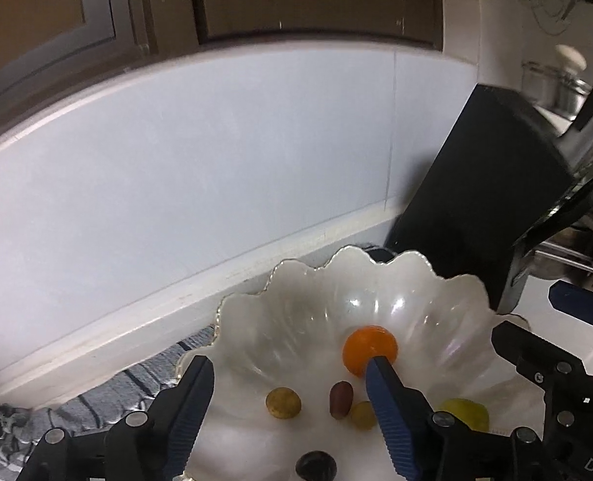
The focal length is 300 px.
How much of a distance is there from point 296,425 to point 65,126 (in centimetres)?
28.5

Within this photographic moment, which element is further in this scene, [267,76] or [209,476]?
[267,76]

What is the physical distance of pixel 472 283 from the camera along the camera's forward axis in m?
0.238

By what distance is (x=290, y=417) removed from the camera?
0.210 metres

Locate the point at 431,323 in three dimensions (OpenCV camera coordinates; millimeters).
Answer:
(127, 74, 253)

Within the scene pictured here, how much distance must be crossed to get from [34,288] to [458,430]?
30.1cm

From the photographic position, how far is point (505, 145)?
0.183m

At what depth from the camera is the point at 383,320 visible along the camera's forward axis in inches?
10.56

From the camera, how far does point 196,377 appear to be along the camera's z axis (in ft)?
0.309

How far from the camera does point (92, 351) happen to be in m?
0.231

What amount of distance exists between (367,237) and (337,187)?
0.253 ft

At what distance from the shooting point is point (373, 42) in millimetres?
291

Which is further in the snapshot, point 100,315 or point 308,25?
point 308,25

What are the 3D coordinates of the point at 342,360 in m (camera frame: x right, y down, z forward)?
(0.042, 0.107, 0.251)

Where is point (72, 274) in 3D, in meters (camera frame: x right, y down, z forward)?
(-0.192, 0.022, 0.205)

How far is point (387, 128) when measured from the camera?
310mm

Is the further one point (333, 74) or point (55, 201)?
point (333, 74)

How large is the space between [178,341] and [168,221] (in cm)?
12.6

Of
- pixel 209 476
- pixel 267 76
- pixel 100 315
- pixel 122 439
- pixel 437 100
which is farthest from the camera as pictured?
pixel 437 100

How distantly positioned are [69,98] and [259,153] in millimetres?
174

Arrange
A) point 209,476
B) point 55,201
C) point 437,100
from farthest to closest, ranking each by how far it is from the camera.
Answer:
1. point 437,100
2. point 55,201
3. point 209,476

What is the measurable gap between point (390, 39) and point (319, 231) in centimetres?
27.7

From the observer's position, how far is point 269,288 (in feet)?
0.841
